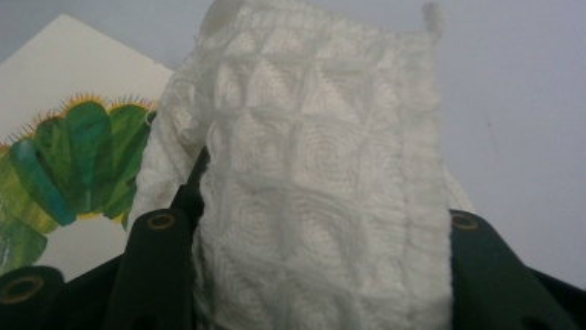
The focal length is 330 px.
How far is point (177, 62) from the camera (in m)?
0.156
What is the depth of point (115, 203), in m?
0.110
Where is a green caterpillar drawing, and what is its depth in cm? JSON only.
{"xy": [54, 177], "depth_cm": 11.2}
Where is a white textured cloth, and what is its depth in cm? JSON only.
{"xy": [302, 89], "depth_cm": 7.3}
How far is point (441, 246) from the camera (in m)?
0.062
